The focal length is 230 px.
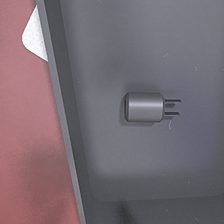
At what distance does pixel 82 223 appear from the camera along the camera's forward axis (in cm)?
22.8

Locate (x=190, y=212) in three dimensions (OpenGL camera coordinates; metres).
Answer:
(0.087, -0.111, -0.256)

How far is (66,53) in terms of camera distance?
0.200 m

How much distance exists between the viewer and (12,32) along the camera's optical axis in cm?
20.6

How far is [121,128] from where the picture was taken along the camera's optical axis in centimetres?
24.0

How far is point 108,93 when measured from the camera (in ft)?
0.734

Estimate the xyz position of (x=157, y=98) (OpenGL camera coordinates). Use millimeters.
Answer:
(40, 12, -203)

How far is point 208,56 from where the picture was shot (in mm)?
208

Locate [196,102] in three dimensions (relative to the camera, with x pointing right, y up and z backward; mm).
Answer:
(82, 9, -227)

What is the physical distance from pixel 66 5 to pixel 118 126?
4.77 inches

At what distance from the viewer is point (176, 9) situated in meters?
0.193

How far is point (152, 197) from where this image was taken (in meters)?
0.277

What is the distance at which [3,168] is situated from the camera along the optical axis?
0.878 ft
